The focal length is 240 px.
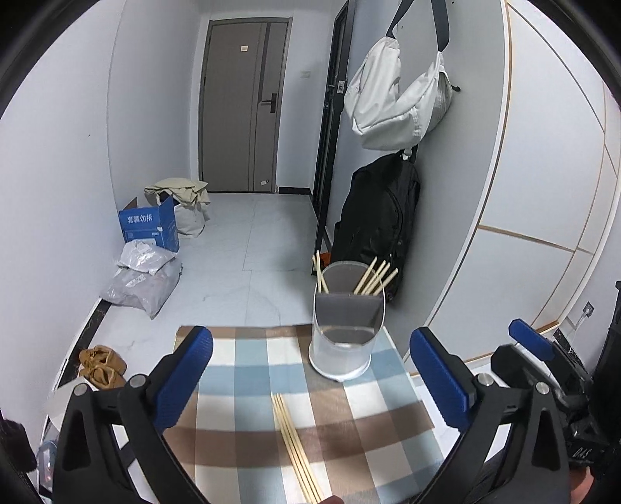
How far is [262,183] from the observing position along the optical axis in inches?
90.05

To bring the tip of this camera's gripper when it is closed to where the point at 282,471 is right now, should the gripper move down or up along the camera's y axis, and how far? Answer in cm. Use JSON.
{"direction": "down", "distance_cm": 23.6}

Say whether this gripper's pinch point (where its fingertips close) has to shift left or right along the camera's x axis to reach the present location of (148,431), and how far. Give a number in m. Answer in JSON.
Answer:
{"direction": "left", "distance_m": 0.043}

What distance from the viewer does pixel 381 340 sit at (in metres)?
0.448

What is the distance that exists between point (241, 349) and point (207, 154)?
2.223m

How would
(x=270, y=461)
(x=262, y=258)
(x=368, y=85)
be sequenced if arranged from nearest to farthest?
(x=270, y=461), (x=368, y=85), (x=262, y=258)

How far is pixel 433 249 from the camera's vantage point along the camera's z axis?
49.2cm

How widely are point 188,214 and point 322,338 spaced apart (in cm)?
135.1

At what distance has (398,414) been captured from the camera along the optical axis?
31.6cm

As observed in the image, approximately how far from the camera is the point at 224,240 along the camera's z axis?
4.798 ft

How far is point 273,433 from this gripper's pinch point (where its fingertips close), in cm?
25.7

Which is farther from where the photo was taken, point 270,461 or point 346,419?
point 346,419

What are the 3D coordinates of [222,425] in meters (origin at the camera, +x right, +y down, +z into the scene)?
(-0.127, 0.228, 0.277)

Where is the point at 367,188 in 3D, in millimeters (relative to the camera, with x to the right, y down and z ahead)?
(141, -193, 548)

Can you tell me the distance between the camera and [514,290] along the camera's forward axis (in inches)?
19.64

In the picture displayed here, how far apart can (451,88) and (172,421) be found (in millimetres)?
605

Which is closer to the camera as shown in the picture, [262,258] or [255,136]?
[262,258]

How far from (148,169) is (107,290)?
84.9cm

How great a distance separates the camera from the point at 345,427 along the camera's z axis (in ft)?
0.978

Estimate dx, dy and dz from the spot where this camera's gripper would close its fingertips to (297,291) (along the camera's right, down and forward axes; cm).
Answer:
(-5.9, 7.7, 101.9)

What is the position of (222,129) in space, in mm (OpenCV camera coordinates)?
(-830, -1318, 1899)

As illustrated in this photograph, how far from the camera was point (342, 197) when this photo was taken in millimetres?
1165

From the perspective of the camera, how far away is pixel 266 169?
2.211m

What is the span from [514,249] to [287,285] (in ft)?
3.194

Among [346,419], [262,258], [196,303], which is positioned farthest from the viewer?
[262,258]

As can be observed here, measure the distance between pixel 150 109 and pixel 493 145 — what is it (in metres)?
1.724

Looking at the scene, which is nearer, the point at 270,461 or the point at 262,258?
the point at 270,461
